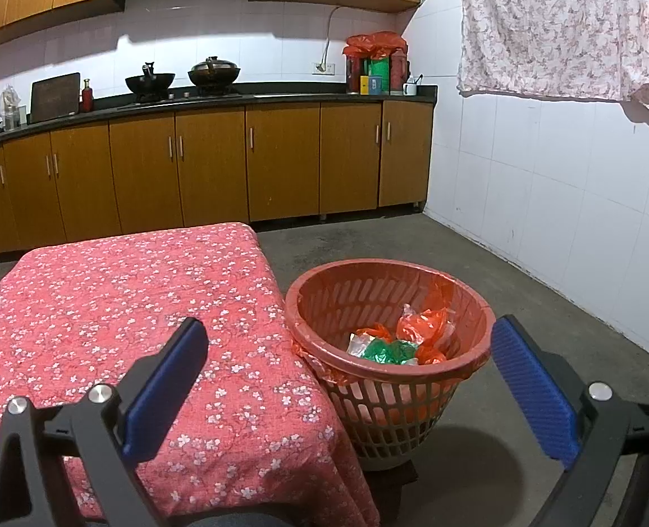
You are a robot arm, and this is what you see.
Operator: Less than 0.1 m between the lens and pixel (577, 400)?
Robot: yes
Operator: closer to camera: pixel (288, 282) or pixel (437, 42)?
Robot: Between pixel (288, 282) and pixel (437, 42), the one closer to the camera is pixel (288, 282).
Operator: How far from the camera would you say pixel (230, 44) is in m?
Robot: From the lens, pixel (230, 44) is about 1.86 m away.
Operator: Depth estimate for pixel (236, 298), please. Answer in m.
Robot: In camera coordinates, pixel (236, 298) has a depth of 0.46 m.
